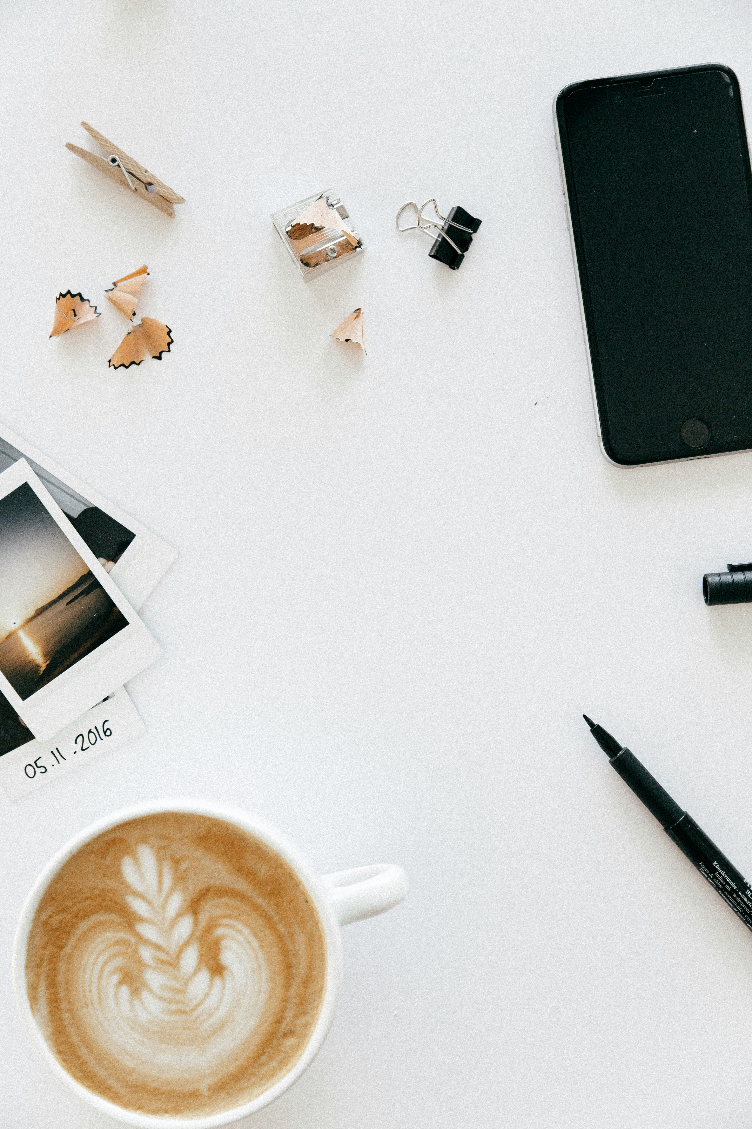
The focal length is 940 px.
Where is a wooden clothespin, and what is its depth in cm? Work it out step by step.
Position in the image: (127, 173)
Edge pixels: (69, 141), (183, 203)
Apparent span = sqrt((183 - 69)**2 + (203 - 141)**2) = 130 px
True span ~ 4.5 cm
Depth = focal length * true span / apparent span = 940 * 4.5 / 130 = 32.5 cm
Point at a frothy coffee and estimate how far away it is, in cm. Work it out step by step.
Position in the image: (177, 966)
Edge pixels: (132, 820), (222, 1111)
Apparent span = sqrt((222 - 132)**2 + (1111 - 820)**2) = 305 px
True span ~ 9.5 cm
Depth = focal length * true span / apparent span = 940 * 9.5 / 305 = 29.3 cm
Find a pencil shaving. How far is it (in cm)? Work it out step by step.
Position in the image: (320, 222)
Edge pixels: (295, 221), (356, 237)
Apparent span = sqrt((356 - 295)**2 + (237 - 221)**2) = 63 px
True span ~ 2.1 cm
Depth = focal length * true span / apparent span = 940 * 2.1 / 63 = 31.3 cm
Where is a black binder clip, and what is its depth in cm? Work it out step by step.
Position in the image: (440, 233)
Edge pixels: (403, 204), (467, 247)
Apparent span = sqrt((467 - 403)**2 + (247 - 204)**2) = 77 px
True span ~ 2.7 cm
Depth = focal length * true span / apparent span = 940 * 2.7 / 77 = 33.0 cm
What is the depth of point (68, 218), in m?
0.34
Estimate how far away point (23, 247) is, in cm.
33.7
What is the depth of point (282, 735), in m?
0.34
